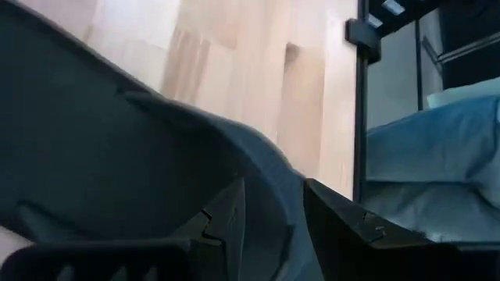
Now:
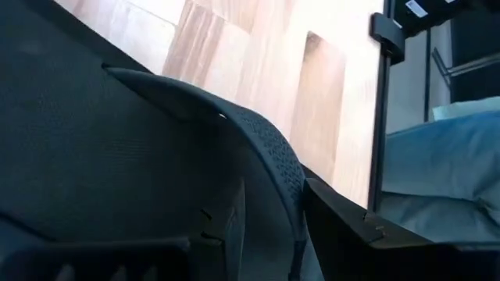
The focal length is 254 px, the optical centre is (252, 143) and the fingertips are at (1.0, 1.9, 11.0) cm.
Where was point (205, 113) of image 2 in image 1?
[198, 124]
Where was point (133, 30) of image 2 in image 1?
[132, 55]
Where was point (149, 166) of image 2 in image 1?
[154, 174]
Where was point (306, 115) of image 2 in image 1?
[290, 118]
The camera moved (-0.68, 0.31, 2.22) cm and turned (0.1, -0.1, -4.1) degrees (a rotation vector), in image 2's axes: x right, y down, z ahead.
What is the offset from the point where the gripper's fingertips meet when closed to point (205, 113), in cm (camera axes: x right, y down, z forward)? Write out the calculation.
Same point in image 1: (198, 124)
Lens distortion: small
With the camera's turn undone = (198, 124) rotated by (-0.1, 0.1, 4.1) degrees = (200, 121)
Parallax in y = 121 - 113 = 8 px, too small to triangulate
Estimated depth: about 13.8 cm
Right of the camera = (x - centre x) * depth / focal length = (205 - 252) * 13.8 / 254 = -2.6 cm
Down from the camera = (y - centre y) * depth / focal length = (113 - 143) * 13.8 / 254 = -1.6 cm
Offset = (right, down, depth) - fingertips = (-2.6, -1.6, 13.8) - (1.0, 1.9, 11.0) = (-3.6, -3.5, 2.8) cm
If I closed now, would that point be between the fingertips? no
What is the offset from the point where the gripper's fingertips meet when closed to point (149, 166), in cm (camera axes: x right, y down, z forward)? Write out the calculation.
Same point in image 1: (154, 174)
Lens distortion: small
With the camera's turn undone = (154, 174) rotated by (-0.1, 0.1, 4.1) degrees = (153, 167)
Parallax in x = 153 - 149 = 4 px, too small to triangulate
Estimated depth: about 13.0 cm
Right of the camera = (x - centre x) * depth / focal length = (149 - 252) * 13.0 / 254 = -5.3 cm
Down from the camera = (y - centre y) * depth / focal length = (166 - 143) * 13.0 / 254 = 1.2 cm
Offset = (right, down, depth) - fingertips = (-5.3, 1.2, 13.0) - (1.0, 1.9, 11.0) = (-6.3, -0.7, 2.0) cm
If I closed now, would that point be between the fingertips? no
